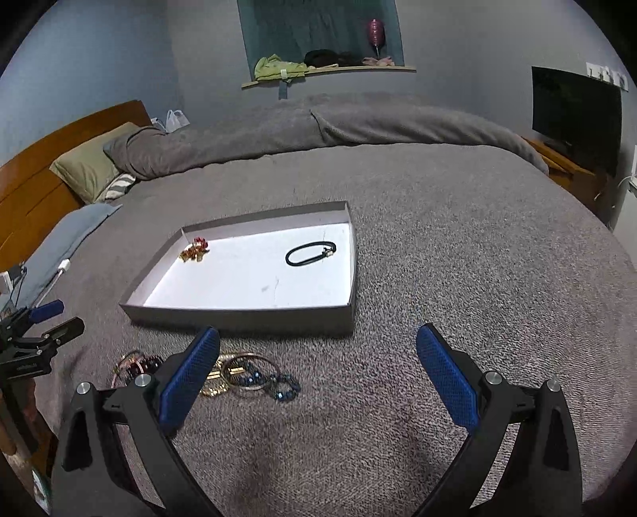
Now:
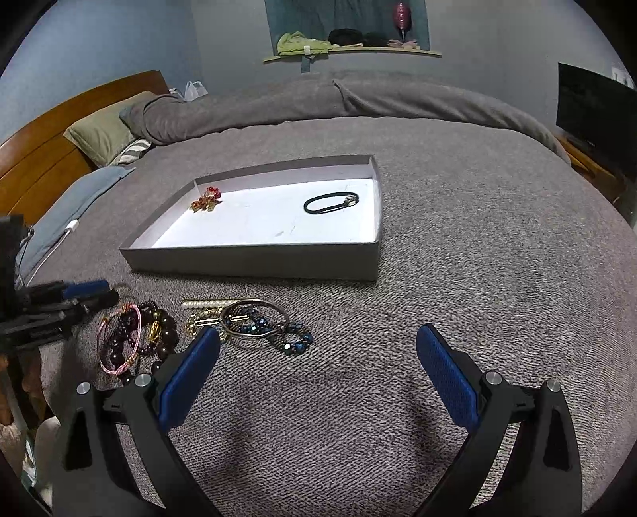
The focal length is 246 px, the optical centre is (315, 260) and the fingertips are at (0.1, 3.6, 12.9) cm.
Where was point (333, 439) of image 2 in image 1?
[324, 465]
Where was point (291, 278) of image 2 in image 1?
[279, 333]
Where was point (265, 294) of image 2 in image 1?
[257, 347]
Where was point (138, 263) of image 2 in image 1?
[138, 316]
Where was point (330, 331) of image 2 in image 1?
[314, 381]
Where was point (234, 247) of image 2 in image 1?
[227, 310]
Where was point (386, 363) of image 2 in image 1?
[362, 404]
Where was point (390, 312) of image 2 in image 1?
[364, 361]
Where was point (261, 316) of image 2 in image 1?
[256, 368]
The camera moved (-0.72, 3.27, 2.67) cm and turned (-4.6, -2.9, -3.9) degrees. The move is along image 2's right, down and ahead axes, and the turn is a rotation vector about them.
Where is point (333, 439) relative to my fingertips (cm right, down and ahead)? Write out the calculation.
In image 1: (324, 465)
Lens distortion: too large to triangulate
Depth ≈ 11.3 cm
Right of the camera ≈ 1.0 cm
Down from the camera ≈ 10.3 cm
Offset = (right, down, depth) − fingertips = (1.0, 10.3, 11.3) − (0.1, 3.6, 12.9) = (0.9, 6.7, -1.6) cm
Between the fingers? no
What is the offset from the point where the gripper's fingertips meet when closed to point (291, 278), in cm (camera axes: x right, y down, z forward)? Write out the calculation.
In image 1: (279, 333)
Lens distortion: too large to triangulate
Depth ≈ 19.8 cm
Right of the camera = (x − centre x) × depth ÷ focal length = (291 − 315) × 19.8 ÷ 246 = -1.9 cm
Down from the camera = (y − centre y) × depth ÷ focal length = (278 − 260) × 19.8 ÷ 246 = 1.4 cm
Offset = (right, down, depth) − fingertips = (-1.9, 1.4, 19.8) − (0.1, 3.6, 12.9) = (-2.0, -2.2, 6.9) cm
Between the fingers? no
